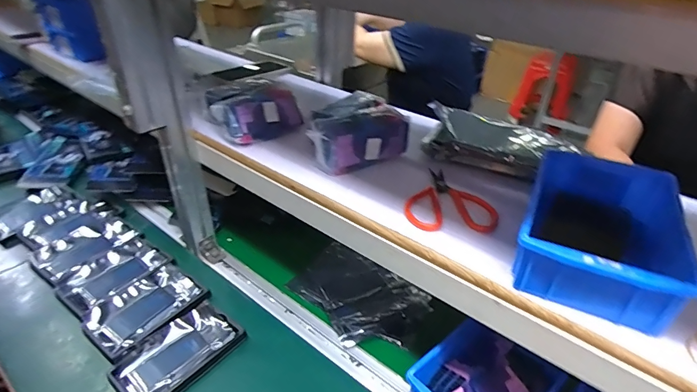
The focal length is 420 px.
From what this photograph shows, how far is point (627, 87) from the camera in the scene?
0.845 meters

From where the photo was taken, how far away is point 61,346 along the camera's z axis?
574 mm

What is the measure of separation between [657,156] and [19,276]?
1.197m

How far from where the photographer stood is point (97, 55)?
0.824 metres

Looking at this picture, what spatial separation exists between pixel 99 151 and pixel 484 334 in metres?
0.833

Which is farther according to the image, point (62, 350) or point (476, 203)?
point (62, 350)

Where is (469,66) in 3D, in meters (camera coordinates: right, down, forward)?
(0.392, -0.418, 1.358)

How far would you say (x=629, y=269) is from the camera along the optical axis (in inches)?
12.76

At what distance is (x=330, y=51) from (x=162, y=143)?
350 mm

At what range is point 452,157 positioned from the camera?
0.562 metres

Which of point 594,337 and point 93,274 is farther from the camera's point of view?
point 93,274

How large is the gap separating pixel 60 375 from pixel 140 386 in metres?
0.118

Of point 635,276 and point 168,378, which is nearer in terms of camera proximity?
point 635,276

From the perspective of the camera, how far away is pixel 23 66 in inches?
42.95

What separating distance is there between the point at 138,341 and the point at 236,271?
18.2 cm

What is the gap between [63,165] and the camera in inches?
36.24

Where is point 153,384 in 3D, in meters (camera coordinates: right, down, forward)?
(-0.248, 0.240, 0.534)

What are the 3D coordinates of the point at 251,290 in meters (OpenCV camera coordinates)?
(-0.157, 0.153, 0.680)

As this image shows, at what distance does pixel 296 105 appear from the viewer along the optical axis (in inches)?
24.77

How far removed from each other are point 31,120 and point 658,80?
1495mm

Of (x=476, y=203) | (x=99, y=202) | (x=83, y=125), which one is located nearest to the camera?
(x=476, y=203)

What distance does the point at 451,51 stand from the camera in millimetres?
1270

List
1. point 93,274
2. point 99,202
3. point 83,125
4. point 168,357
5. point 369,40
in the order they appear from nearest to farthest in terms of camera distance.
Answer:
1. point 168,357
2. point 93,274
3. point 99,202
4. point 83,125
5. point 369,40
